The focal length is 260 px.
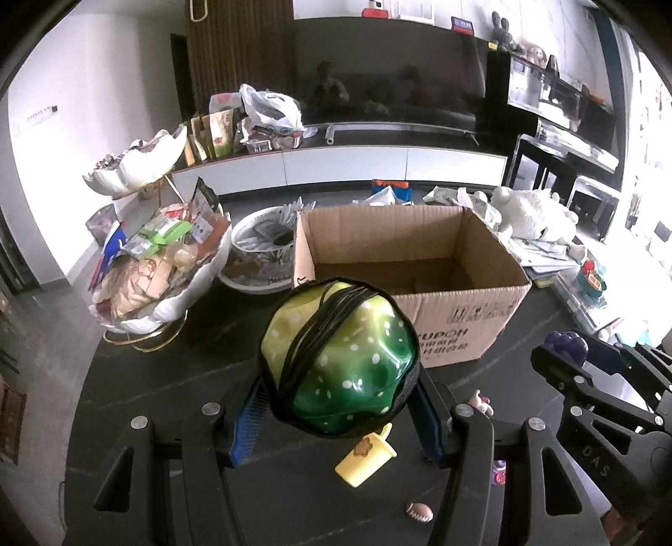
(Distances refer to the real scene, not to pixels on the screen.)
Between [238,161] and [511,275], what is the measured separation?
4.359 ft

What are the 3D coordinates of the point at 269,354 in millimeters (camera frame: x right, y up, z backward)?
(-22, -26, -80)

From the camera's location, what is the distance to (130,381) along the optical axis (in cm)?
29.0

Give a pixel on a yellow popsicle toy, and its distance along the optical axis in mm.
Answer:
(365,456), 203 mm

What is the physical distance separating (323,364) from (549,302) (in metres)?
0.51

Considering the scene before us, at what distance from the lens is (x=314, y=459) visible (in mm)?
229

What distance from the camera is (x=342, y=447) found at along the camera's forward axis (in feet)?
0.78

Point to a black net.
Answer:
[340,357]

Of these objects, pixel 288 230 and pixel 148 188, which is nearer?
pixel 288 230

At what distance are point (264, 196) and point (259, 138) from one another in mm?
337

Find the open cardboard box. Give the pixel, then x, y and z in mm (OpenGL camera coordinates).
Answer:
(462, 311), at (115, -33, -216)

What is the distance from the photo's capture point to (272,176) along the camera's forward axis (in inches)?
50.77

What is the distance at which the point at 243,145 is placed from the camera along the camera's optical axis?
121.6cm

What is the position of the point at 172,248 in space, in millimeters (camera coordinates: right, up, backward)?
(-225, 38, -308)

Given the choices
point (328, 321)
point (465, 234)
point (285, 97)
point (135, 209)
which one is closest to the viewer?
point (328, 321)

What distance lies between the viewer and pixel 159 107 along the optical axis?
209.8 centimetres

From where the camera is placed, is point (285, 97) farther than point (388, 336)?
Yes

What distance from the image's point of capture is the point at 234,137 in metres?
1.24

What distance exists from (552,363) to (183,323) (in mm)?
469

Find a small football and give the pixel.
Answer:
(418,511)

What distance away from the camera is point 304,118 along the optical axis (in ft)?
4.36
